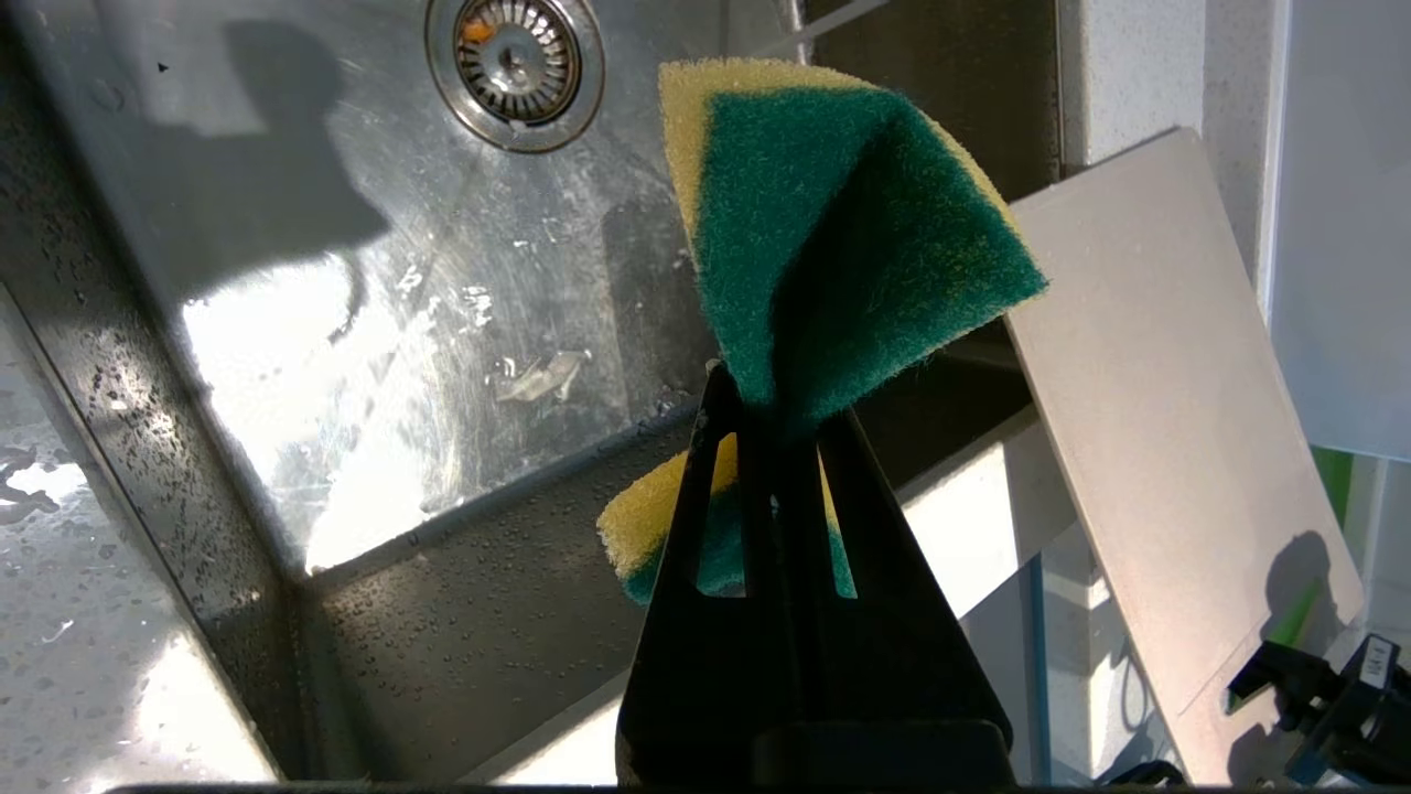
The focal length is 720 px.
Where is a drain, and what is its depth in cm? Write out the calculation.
Pixel: (516, 47)
Edges: (433, 75), (603, 75)
Span in the image = 603 − 433 = 170 px
Physical span ≈ 11.0 cm
Depth = focal length × physical span / span in the image = 720 × 11.0 / 170 = 46.6 cm
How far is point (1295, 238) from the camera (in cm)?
51.6
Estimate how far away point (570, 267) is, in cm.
49.1
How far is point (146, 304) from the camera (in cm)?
35.9
